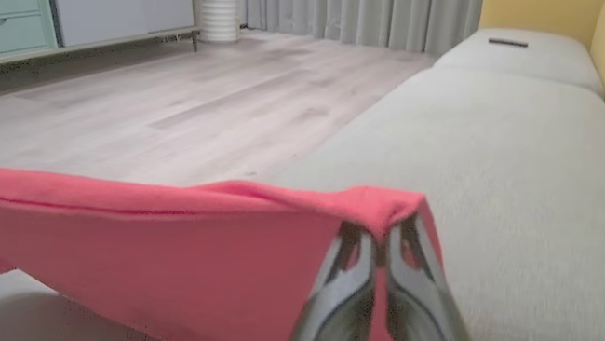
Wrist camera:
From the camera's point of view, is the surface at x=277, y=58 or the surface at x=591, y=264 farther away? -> surface at x=277, y=58
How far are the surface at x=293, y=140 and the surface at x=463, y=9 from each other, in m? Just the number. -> 2.29
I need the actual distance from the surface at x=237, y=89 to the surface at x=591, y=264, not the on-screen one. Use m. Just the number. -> 2.09
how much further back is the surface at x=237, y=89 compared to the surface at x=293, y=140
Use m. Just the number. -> 0.62
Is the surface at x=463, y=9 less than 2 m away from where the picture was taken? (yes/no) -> no
